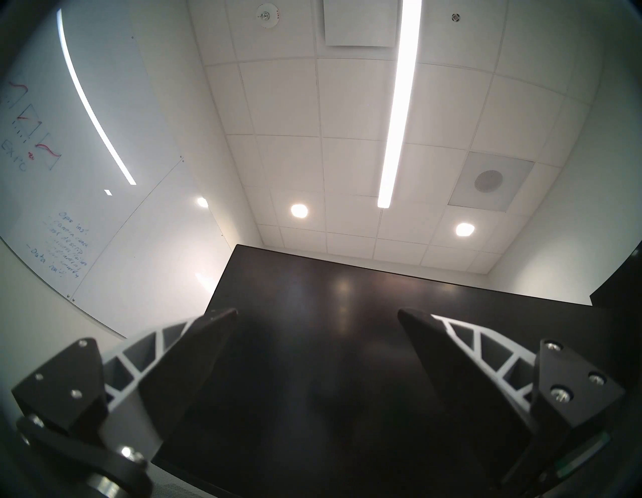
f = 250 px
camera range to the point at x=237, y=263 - 0.4 metres
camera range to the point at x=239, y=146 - 2.3 metres
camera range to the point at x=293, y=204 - 2.7 metres
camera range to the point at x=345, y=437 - 0.3 metres
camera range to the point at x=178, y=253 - 1.8 metres
